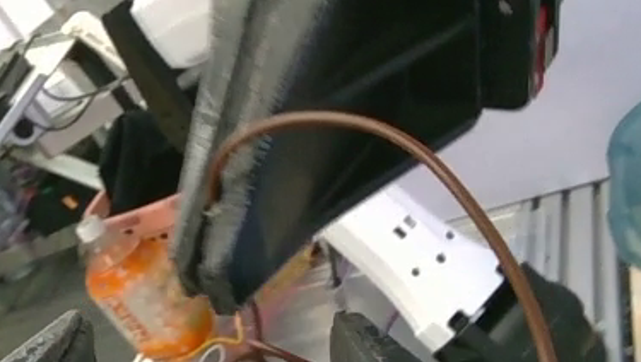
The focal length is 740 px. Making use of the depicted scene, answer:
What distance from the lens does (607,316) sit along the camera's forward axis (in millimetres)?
617

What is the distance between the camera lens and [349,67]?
0.477 feet

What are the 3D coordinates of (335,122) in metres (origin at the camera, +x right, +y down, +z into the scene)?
(0.002, -0.010, 0.134)

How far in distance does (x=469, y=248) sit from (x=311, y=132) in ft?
1.19

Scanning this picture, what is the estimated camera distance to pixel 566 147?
2.472ft

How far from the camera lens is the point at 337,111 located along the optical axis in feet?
0.47

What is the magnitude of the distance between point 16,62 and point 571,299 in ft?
1.71

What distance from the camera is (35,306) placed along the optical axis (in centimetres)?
338.1

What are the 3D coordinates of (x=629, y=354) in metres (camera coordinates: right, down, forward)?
(0.231, 0.132, 0.579)

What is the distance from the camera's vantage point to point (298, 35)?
0.424ft

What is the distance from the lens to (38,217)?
3.35 metres

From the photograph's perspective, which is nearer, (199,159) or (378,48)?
(199,159)

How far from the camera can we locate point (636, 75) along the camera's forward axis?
0.69 metres

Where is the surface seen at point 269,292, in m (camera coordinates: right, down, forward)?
(-0.063, 0.134, 0.881)

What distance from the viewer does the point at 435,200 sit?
32.99 inches

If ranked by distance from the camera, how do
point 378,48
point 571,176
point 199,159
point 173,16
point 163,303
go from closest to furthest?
point 199,159
point 378,48
point 173,16
point 571,176
point 163,303

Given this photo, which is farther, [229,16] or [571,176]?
[571,176]

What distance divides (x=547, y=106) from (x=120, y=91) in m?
0.43

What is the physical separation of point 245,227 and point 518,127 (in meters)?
0.66

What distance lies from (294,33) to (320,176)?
0.03 m

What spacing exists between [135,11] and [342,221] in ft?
0.62

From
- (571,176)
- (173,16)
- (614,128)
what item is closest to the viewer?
(173,16)

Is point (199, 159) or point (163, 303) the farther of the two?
point (163, 303)
